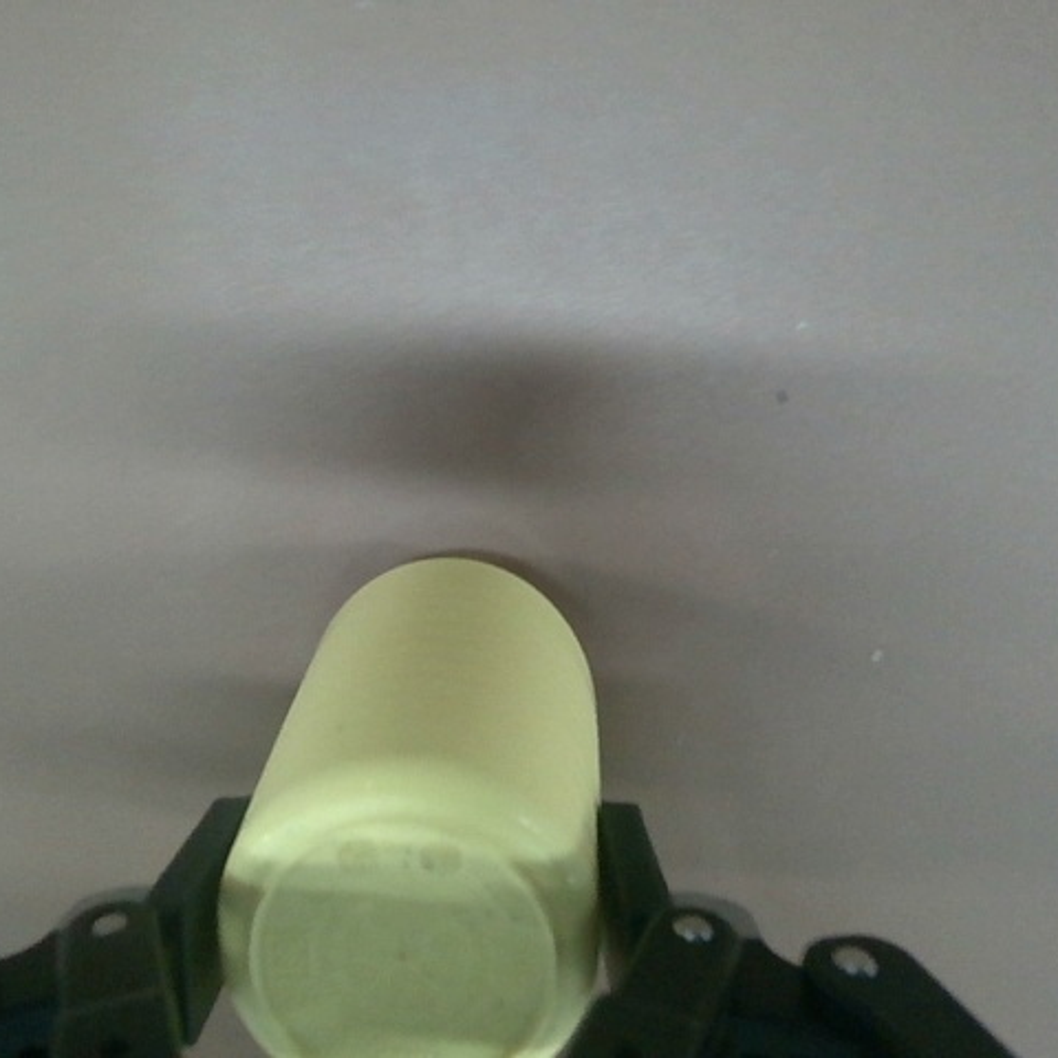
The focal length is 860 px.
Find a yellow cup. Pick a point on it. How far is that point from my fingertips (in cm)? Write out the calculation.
Where the fingertips would meet: pixel (432, 843), depth ≈ 16.4 cm
Yellow cup: pixel (406, 898), depth ≈ 11.3 cm
Ahead = object depth − fingertip depth = 11.3 − 16.4 = -5.1 cm
Right of the fingertips ≈ 0.0 cm
Down from the fingertips ≈ -1.1 cm
Straight-line distance = √(ahead² + right² + down²) = √((-5.1)² + 0.0² + (-1.1)²) = 5.2 cm
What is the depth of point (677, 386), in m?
0.200
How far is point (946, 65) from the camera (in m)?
0.183
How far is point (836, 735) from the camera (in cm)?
21.6
